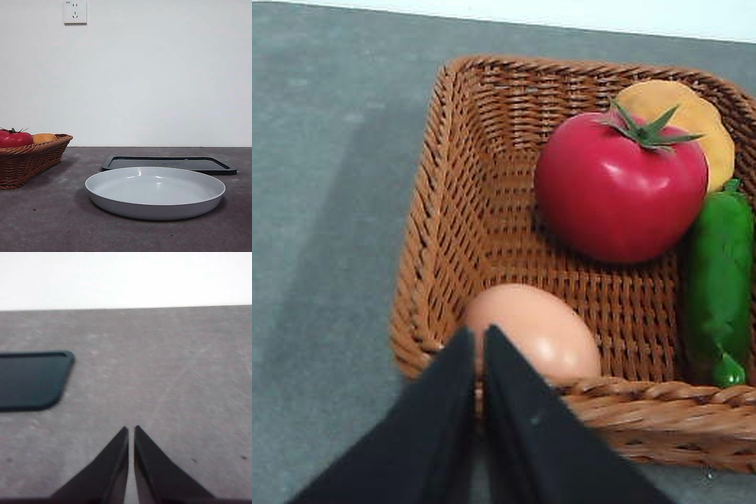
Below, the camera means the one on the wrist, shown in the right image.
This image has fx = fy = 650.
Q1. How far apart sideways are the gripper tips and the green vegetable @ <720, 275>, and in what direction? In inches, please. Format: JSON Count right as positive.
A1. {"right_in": 4.2}

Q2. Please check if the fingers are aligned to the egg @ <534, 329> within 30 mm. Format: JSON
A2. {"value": false}

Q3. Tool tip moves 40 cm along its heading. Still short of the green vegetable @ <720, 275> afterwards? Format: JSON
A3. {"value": false}

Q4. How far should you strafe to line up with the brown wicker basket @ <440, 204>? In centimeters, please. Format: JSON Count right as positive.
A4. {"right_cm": -1.8}

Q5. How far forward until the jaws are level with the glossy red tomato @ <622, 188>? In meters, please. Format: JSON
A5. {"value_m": 0.172}

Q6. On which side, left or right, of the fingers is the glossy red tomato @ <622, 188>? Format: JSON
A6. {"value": "right"}

